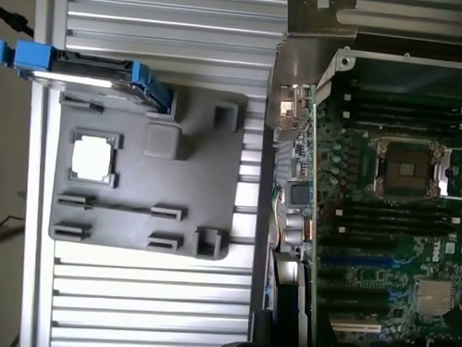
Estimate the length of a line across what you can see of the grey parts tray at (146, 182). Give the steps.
True size ~ 21.6 cm
Edge pixels: (57, 156), (237, 178)
Size in pixels = sqrt((237 - 57)**2 + (178 - 156)**2) = 181 px
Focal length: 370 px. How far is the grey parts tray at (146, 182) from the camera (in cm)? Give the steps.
Depth = focal length * true size / size in pixels = 370 * 21.6 / 181 = 44.2 cm
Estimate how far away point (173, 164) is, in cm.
44.5
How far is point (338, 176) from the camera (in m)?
0.44
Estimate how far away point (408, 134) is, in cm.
44.7
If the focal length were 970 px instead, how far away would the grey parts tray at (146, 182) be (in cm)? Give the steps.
Depth = focal length * true size / size in pixels = 970 * 21.6 / 181 = 115.8 cm
